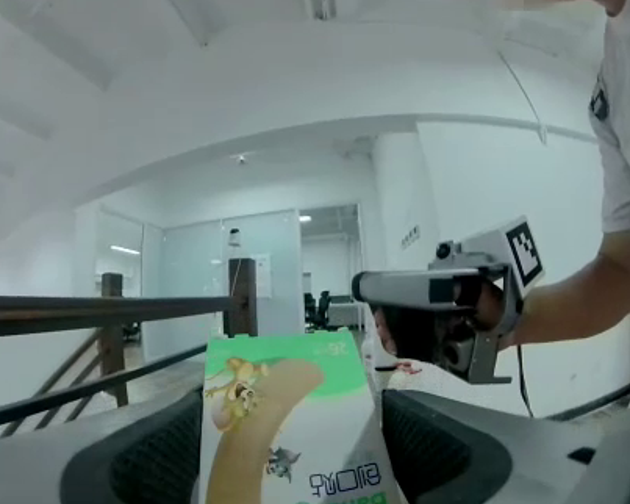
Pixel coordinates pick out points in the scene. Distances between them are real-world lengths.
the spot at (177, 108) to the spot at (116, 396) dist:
305.1cm
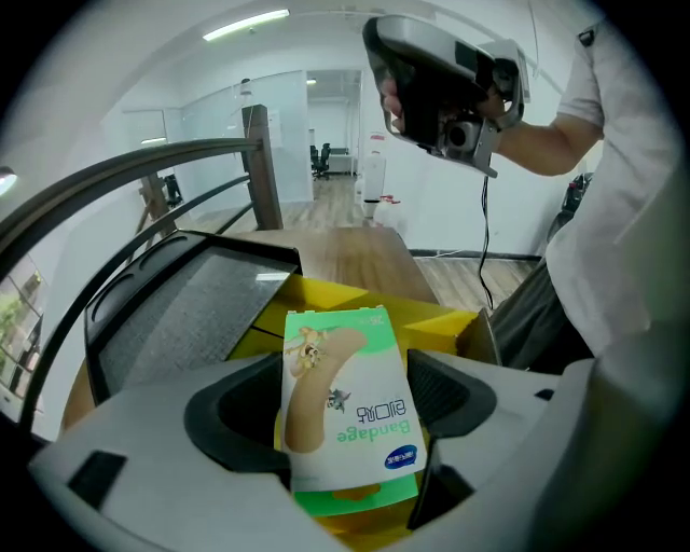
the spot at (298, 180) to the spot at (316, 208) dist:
93.0cm
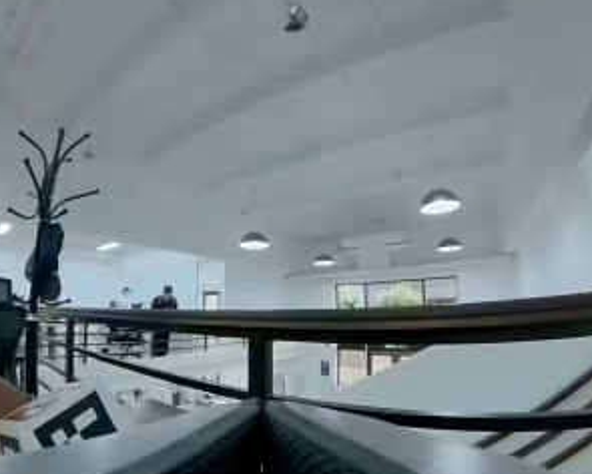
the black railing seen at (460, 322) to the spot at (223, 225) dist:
764.7cm
